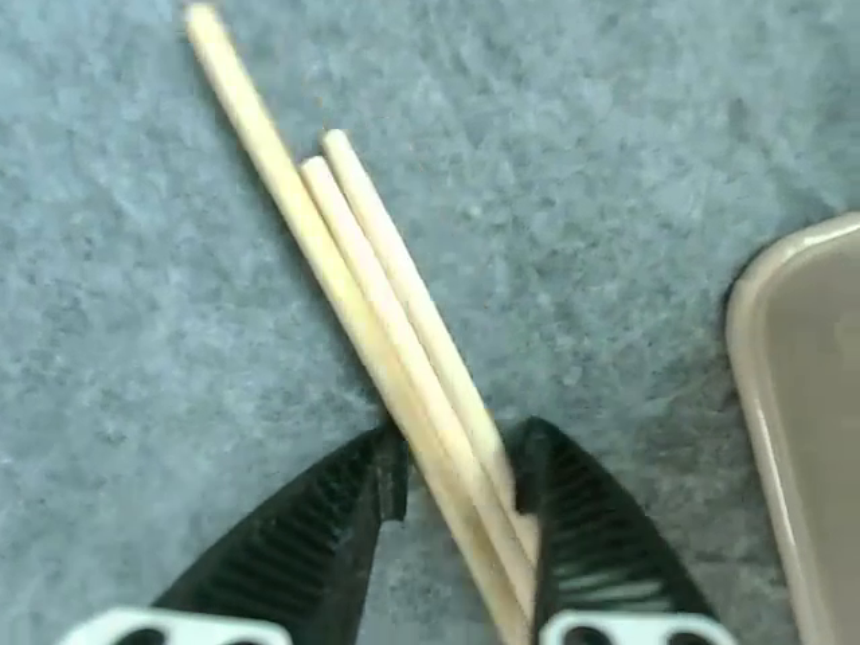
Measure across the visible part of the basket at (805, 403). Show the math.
True span ≈ 8.1 cm
Edge pixels: (792, 234), (792, 601)
Span in the image = 601 − 234 = 367 px
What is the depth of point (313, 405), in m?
0.116
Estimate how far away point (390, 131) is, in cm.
10.8
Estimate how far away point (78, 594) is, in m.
0.119
